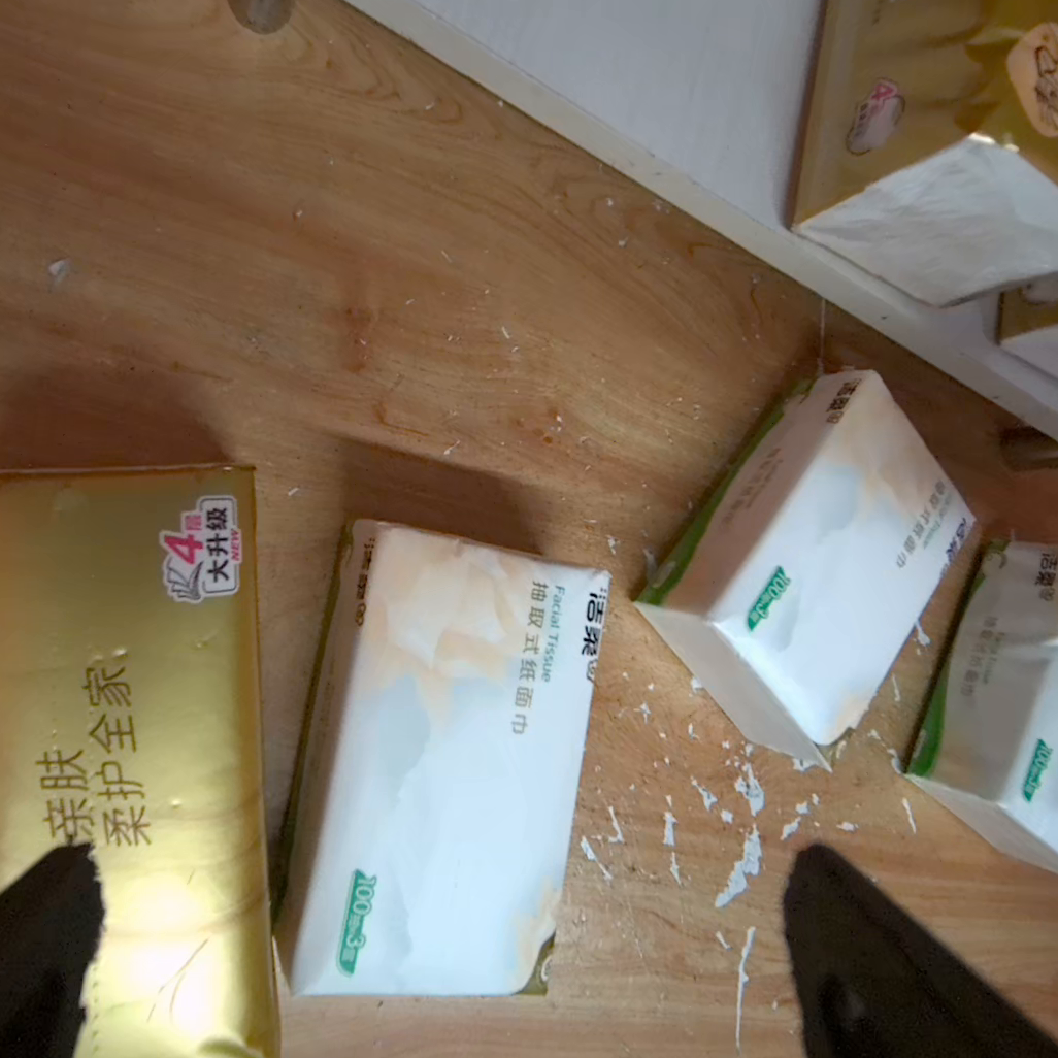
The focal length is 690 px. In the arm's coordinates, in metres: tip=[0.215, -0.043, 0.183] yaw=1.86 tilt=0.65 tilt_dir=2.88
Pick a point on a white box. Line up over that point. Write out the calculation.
White box: pixel (788, 592)
Spot straight below the gripper: (259, 667)
Offset right in the image ≈ 0.192 m
Offset up in the image ≈ 0.022 m
Image right, in the arm's axes = (cos(yaw), sin(yaw)) = (cos(1.86), sin(1.86)) = (-0.285, 0.958)
Image up, in the arm's axes = (-sin(yaw), cos(yaw)) = (-0.958, -0.285)
Move = offset right × image right + offset up × image up = 0.192 × (-0.285, 0.958) + 0.022 × (-0.958, -0.285) = (-0.076, 0.178) m
New position = tip + move = (0.215, -0.043) + (-0.076, 0.178) = (0.139, 0.135) m
Distance to move = √((-0.076)² + 0.178²) = 0.194 m
Lined up before moving (within 0.02 m)? 0.194 ≥ 0.02, so no
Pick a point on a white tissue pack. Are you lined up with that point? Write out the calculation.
White tissue pack: pixel (1056, 669)
Spot straight below the gripper: (259, 667)
Offset right in the image ≈ 0.363 m
Offset up in the image ≈ -0.018 m
Image right, in the arm's axes = (cos(yaw), sin(yaw)) = (cos(1.86), sin(1.86)) = (-0.285, 0.958)
Image up, in the arm's axes = (-sin(yaw), cos(yaw)) = (-0.958, -0.285)
Move = offset right × image right + offset up × image up = 0.363 × (-0.285, 0.958) + (-0.018) × (-0.958, -0.285) = (-0.086, 0.353) m
New position = tip + move = (0.215, -0.043) + (-0.086, 0.353) = (0.129, 0.310) m
Distance to move = √((-0.086)² + 0.353²) = 0.363 m
Lined up (within 0.02 m)? 0.363 ≥ 0.02, so no
